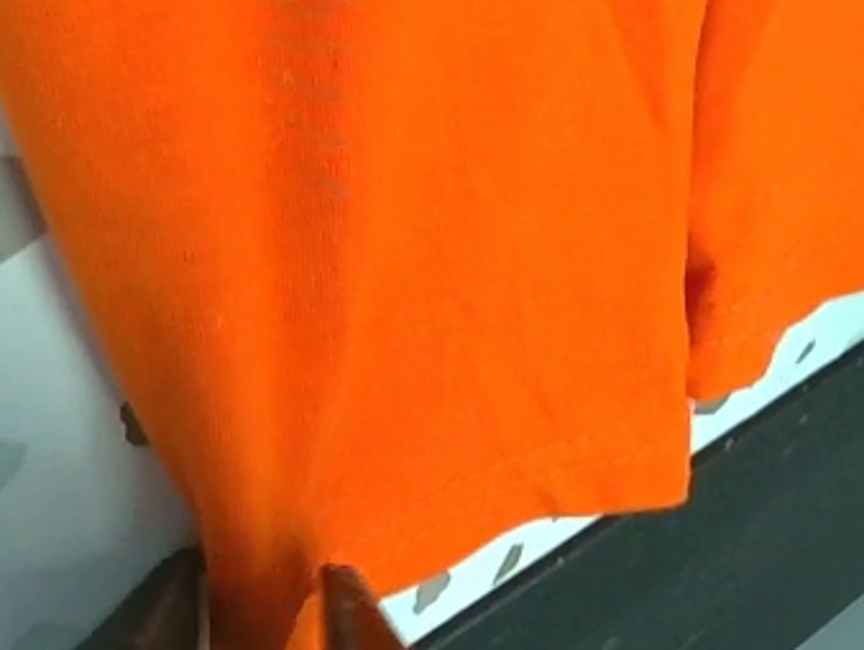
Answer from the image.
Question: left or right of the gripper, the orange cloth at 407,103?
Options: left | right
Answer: right

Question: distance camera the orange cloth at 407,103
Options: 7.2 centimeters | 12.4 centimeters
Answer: 12.4 centimeters

